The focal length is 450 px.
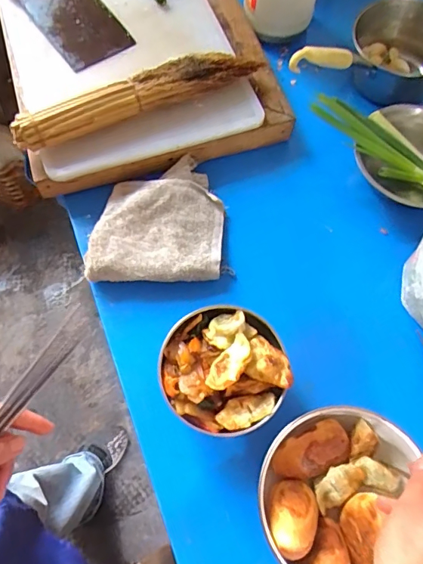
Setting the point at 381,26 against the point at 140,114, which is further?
the point at 381,26

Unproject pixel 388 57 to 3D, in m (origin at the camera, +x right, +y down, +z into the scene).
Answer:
(0.294, -0.372, 0.740)

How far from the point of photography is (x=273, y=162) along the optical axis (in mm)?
671

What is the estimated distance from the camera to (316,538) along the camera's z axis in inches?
17.60

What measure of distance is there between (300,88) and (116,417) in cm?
94.2

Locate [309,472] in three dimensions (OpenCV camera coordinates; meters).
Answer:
(0.105, 0.205, 0.480)

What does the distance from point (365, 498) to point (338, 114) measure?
1.542 feet

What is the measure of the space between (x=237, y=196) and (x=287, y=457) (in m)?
0.356

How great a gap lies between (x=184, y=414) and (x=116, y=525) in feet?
2.773

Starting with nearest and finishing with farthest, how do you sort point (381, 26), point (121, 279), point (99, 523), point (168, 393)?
point (168, 393)
point (121, 279)
point (381, 26)
point (99, 523)

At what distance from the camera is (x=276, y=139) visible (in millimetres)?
670

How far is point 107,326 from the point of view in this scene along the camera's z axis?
588 mm

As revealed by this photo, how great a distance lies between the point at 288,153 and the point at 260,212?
104 mm

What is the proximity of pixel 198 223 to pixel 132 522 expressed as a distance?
896 millimetres

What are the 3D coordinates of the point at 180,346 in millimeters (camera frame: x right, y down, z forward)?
(-36, 74, 509)

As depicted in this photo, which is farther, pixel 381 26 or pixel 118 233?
pixel 381 26

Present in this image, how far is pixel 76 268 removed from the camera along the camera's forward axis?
4.504 feet

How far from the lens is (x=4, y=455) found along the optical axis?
1.283 feet

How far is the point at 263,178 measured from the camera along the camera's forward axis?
2.134 ft

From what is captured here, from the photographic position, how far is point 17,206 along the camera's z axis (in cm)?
142.9

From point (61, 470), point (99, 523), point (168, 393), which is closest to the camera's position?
point (168, 393)

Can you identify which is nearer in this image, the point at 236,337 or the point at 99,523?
the point at 236,337

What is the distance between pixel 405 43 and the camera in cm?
72.3
